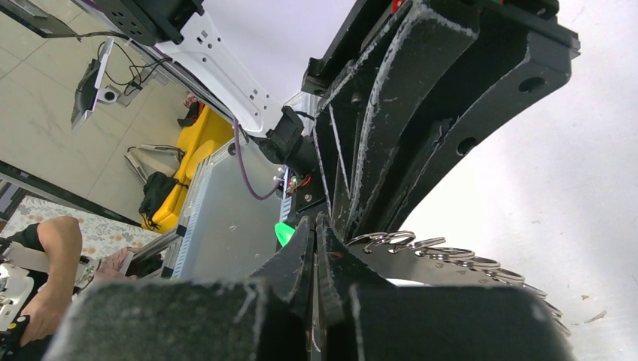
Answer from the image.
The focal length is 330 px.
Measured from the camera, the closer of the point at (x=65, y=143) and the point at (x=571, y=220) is the point at (x=571, y=220).
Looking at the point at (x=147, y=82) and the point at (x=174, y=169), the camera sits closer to the point at (x=147, y=82).
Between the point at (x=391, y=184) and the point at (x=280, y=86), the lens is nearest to the point at (x=391, y=184).
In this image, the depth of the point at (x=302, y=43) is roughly 78.1cm.
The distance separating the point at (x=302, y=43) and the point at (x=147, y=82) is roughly 41.2cm.
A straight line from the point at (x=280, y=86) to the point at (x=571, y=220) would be 74.7cm long.
